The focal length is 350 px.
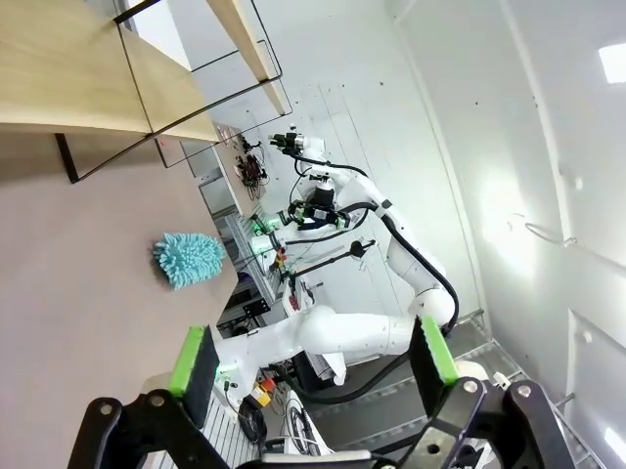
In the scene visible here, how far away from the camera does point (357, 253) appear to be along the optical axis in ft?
8.463

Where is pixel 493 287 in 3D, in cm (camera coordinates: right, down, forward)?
(202.8, 54.0, 361.2)

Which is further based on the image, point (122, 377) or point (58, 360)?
point (122, 377)

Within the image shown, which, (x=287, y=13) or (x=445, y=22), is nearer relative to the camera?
(x=445, y=22)

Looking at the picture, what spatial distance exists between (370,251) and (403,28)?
95.53 inches

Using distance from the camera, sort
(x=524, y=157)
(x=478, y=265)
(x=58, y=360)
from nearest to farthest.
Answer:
(x=58, y=360) < (x=524, y=157) < (x=478, y=265)

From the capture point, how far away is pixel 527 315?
2.932 m

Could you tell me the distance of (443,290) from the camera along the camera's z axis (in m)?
1.009

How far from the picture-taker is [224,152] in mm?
2017

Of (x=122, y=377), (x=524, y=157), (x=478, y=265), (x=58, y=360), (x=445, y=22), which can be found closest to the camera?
(x=58, y=360)

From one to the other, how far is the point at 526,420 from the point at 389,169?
12.343 ft

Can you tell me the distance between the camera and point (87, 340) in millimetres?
386

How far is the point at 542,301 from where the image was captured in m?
2.594

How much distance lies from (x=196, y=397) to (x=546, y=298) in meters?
3.166

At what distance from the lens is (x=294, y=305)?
8.048 ft

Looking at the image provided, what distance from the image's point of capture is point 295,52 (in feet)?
10.845

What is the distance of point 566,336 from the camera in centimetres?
229.5

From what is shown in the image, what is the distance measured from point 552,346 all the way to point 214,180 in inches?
123.64

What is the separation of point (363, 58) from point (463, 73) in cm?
121.3

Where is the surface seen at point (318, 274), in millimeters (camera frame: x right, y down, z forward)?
(59, 358, 3686)

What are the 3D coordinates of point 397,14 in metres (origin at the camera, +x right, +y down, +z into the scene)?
(0.896, -2.382, 3.149)

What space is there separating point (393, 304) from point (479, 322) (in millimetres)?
1314
